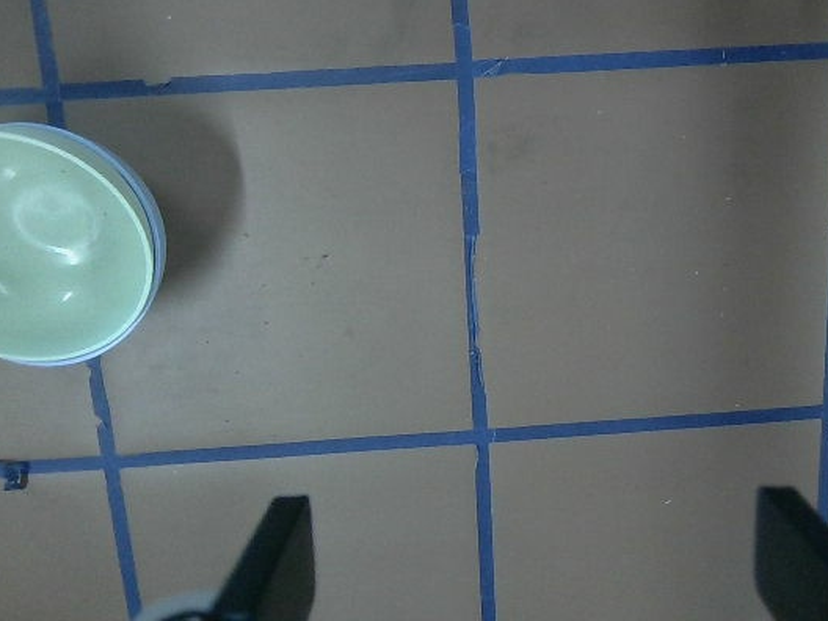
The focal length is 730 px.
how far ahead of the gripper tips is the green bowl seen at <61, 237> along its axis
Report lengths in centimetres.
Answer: Approx. 27.8 cm
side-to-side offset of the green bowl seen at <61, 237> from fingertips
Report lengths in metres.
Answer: Left by 0.259 m
